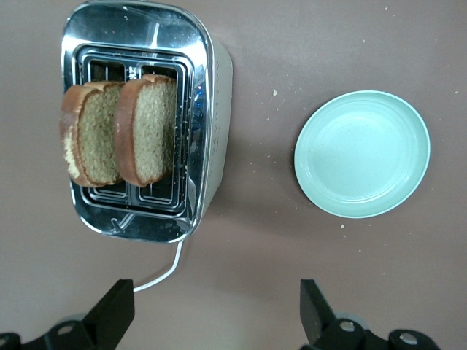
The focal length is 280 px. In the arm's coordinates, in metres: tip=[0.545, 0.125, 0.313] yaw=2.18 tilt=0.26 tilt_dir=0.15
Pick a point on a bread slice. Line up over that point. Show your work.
Bread slice: pixel (88, 105)
Going straight down, the gripper lands at: (251, 155)
Offset right in the picture ≈ -0.136 m
Offset up in the picture ≈ 0.096 m
Picture right, in the arm's axes = (cos(yaw), sin(yaw)) = (cos(2.18), sin(2.18)) = (-0.572, 0.820)
Picture up, in the arm's axes = (-sin(yaw), cos(yaw)) = (-0.820, -0.572)
Move = offset right × picture right + offset up × picture up = -0.136 × (-0.572, 0.820) + 0.096 × (-0.820, -0.572) = (-0.001, -0.166) m
Goal = tip + move = (0.545, 0.125) + (-0.001, -0.166) = (0.544, -0.041) m
Length of the move = √((-0.001)² + (-0.166)²) = 0.166 m
Lined up before moving (within 0.02 m)? 0.166 ≥ 0.02, so no
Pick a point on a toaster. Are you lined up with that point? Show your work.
Toaster: pixel (117, 40)
Going straight down, the gripper lands at: (251, 155)
Offset right in the picture ≈ -0.115 m
Offset up in the picture ≈ 0.152 m
Picture right, in the arm's axes = (cos(yaw), sin(yaw)) = (cos(2.18), sin(2.18)) = (-0.572, 0.820)
Picture up, in the arm's axes = (-sin(yaw), cos(yaw)) = (-0.820, -0.572)
Move = offset right × picture right + offset up × picture up = -0.115 × (-0.572, 0.820) + 0.152 × (-0.820, -0.572) = (-0.059, -0.181) m
Goal = tip + move = (0.545, 0.125) + (-0.059, -0.181) = (0.486, -0.056) m
Length of the move = √((-0.059)² + (-0.181)²) = 0.190 m
Lined up (within 0.02 m)? 0.190 ≥ 0.02, so no
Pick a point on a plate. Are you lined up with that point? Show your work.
Plate: pixel (362, 149)
Going straight down, the gripper lands at: (251, 155)
Offset right in the picture ≈ 0.174 m
Offset up in the picture ≈ 0.012 m
Picture right, in the arm's axes = (cos(yaw), sin(yaw)) = (cos(2.18), sin(2.18)) = (-0.572, 0.820)
Picture up, in the arm's axes = (-sin(yaw), cos(yaw)) = (-0.820, -0.572)
Move = offset right × picture right + offset up × picture up = 0.174 × (-0.572, 0.820) + 0.012 × (-0.820, -0.572) = (-0.109, 0.136) m
Goal = tip + move = (0.545, 0.125) + (-0.109, 0.136) = (0.436, 0.261) m
Length of the move = √((-0.109)² + 0.136²) = 0.174 m
Lined up (within 0.02 m)? 0.174 ≥ 0.02, so no
